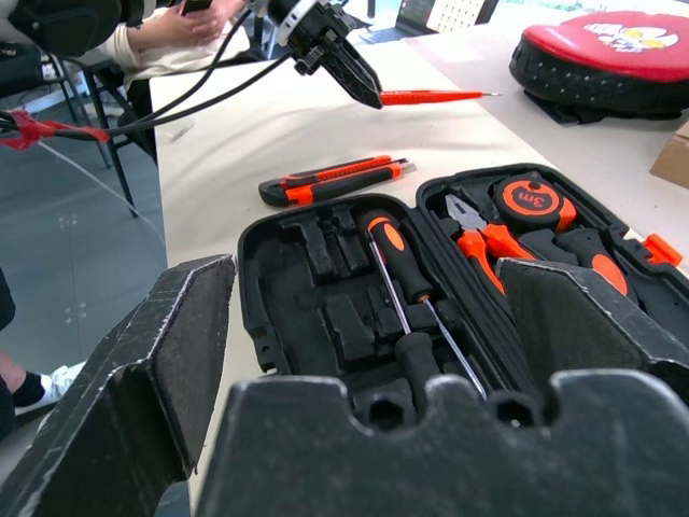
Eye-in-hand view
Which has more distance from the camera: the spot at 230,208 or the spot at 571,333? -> the spot at 230,208
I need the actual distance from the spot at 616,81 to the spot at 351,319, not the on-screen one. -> around 41 cm
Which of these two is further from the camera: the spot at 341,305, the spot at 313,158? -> the spot at 313,158
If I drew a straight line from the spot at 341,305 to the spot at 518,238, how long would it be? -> around 15 cm
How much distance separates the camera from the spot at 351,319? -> around 27 cm
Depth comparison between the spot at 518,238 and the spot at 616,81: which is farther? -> the spot at 616,81
